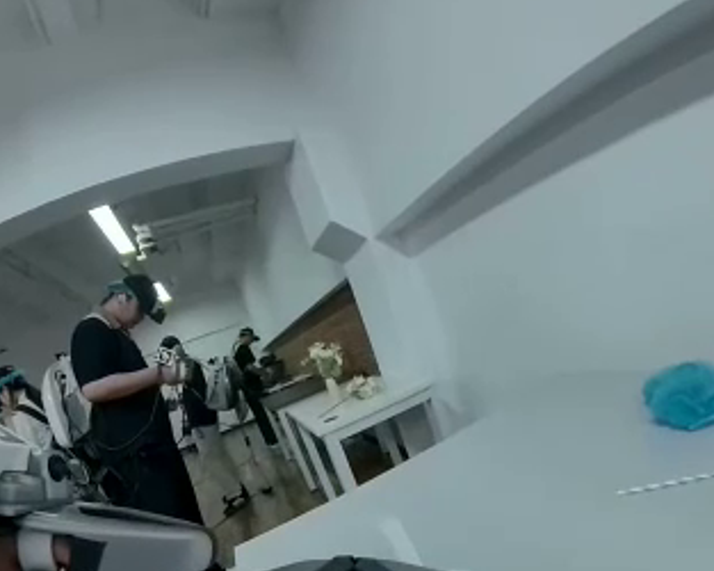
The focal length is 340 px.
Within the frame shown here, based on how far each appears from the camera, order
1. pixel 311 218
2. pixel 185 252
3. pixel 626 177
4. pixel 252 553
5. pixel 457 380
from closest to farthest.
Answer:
1. pixel 252 553
2. pixel 626 177
3. pixel 457 380
4. pixel 311 218
5. pixel 185 252

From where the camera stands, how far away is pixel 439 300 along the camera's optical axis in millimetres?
1667

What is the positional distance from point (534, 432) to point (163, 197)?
437.9 cm

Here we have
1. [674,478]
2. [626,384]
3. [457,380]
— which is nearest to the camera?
[674,478]

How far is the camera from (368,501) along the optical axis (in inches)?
21.69

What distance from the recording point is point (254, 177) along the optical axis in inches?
149.26

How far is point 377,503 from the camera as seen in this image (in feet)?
1.74

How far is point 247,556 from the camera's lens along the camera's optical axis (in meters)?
0.47

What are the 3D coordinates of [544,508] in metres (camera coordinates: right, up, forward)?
(0.258, -0.283, 0.361)

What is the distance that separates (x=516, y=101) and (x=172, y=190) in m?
3.90

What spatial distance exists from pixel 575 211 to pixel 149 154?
176.4 centimetres

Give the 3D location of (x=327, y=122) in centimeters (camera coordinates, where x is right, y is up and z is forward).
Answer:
(-15.4, 87.4, 186.9)

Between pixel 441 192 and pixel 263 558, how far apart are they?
1.34 m

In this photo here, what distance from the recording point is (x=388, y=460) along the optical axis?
2344mm

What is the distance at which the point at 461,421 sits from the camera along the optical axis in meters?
1.67

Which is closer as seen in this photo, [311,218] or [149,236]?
[311,218]

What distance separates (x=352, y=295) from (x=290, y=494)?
1.68 m

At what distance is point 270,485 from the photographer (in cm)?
276.1

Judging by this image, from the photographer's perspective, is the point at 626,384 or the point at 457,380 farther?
the point at 457,380

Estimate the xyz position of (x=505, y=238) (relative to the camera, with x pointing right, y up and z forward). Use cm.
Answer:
(52.7, 18.5, 122.5)

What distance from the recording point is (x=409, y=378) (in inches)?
65.55

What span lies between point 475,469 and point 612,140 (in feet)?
2.96

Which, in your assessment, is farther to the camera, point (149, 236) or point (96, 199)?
point (149, 236)
